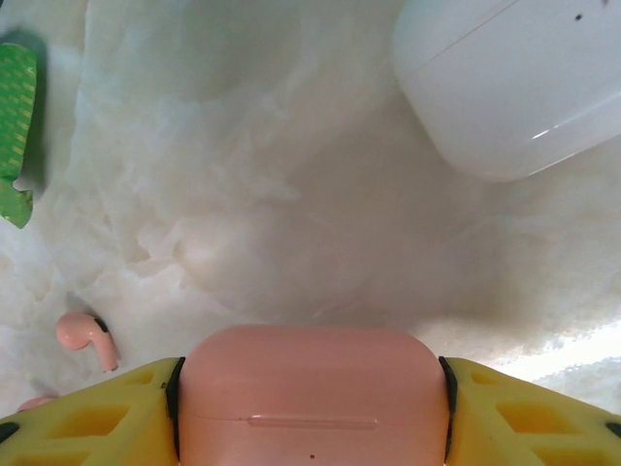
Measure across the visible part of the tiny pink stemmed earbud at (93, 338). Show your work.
True span ~ 2.8 cm
Opposite edges: (59, 318), (116, 353)
Span in the image = sqrt((116 - 59)**2 + (353 - 318)**2) = 67 px
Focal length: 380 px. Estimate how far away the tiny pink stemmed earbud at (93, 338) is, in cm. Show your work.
Depth = focal length * true span / span in the image = 380 * 2.8 / 67 = 15.9 cm
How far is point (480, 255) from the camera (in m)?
0.099
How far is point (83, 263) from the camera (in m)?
0.164
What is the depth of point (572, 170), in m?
0.086
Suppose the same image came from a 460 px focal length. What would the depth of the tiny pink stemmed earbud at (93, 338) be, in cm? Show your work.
Depth = focal length * true span / span in the image = 460 * 2.8 / 67 = 19.2 cm
